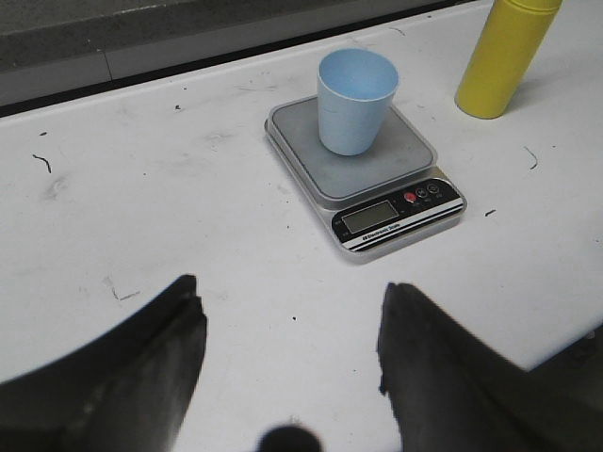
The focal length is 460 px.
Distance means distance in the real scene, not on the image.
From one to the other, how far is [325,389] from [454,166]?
29.3cm

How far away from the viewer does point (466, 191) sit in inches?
19.83

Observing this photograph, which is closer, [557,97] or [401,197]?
[401,197]

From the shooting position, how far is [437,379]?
0.09 meters

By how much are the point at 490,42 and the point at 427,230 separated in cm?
23.0

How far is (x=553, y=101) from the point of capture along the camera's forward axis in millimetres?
612

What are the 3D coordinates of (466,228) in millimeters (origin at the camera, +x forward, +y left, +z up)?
(473, -168, -24)

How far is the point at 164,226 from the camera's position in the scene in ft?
1.47

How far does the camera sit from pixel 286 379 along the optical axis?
367mm

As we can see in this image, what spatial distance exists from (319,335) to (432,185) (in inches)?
7.76

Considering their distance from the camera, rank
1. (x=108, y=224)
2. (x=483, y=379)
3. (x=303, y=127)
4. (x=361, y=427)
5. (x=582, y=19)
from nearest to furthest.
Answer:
(x=483, y=379) → (x=361, y=427) → (x=108, y=224) → (x=303, y=127) → (x=582, y=19)

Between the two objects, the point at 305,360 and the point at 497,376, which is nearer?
the point at 497,376

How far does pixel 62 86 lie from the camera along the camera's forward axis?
54.0cm

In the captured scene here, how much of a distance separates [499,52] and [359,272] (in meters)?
0.29

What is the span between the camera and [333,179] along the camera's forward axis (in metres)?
0.45

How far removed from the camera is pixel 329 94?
40.6cm

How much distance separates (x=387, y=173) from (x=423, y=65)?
25.6 cm

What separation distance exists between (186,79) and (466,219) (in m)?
0.38

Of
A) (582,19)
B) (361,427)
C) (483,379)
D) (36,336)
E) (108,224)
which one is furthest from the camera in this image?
(582,19)

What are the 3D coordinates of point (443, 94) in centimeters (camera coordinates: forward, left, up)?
(60.4, -18.4, 14.4)

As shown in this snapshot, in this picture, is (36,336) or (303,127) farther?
(303,127)

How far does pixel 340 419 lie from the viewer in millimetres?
352

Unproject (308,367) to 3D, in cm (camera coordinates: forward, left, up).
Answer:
(37.4, -0.5, -13.1)
